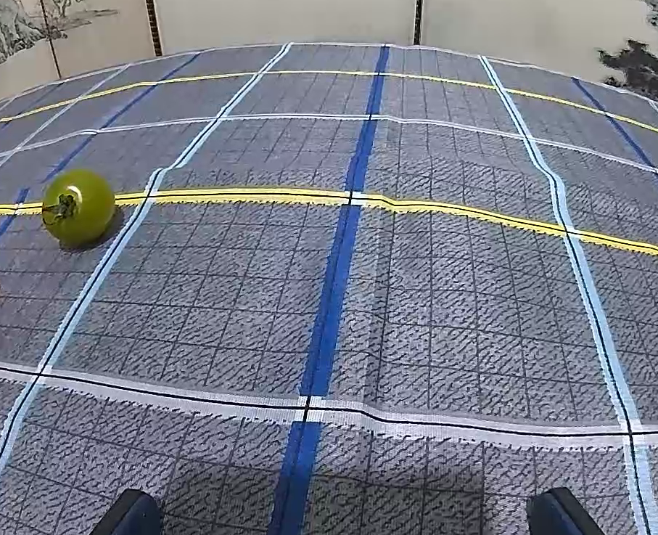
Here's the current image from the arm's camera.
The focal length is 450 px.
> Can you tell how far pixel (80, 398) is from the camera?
The depth is 13.1 cm.
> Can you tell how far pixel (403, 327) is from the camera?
The depth is 14.8 cm.
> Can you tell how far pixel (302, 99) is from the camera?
The depth is 31.6 cm.
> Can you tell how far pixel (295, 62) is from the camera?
The depth is 40.3 cm.
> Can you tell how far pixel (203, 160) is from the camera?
The depth is 24.8 cm.
